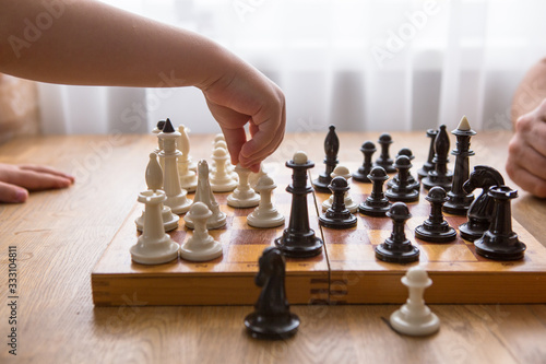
Q: Looking at this picture, how long is the black chess piece at (x=299, y=214)? (in mm) Just the number.
A: 70
